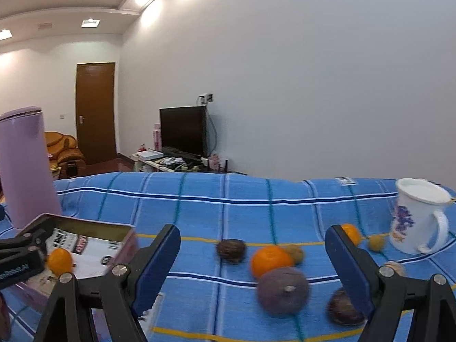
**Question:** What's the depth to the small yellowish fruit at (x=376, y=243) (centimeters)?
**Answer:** Close to 25.8 centimeters.

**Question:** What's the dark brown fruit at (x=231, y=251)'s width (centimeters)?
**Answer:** Just about 3.7 centimeters.

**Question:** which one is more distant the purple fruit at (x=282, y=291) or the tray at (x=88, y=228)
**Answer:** The tray.

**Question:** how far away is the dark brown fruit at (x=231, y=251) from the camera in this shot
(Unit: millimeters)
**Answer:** 243 millimeters, roughly.

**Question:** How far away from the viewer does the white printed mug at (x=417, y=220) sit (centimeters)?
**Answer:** Maybe 22.4 centimeters.

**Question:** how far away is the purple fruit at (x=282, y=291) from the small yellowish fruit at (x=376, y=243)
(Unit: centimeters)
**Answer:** Close to 18.7 centimeters.

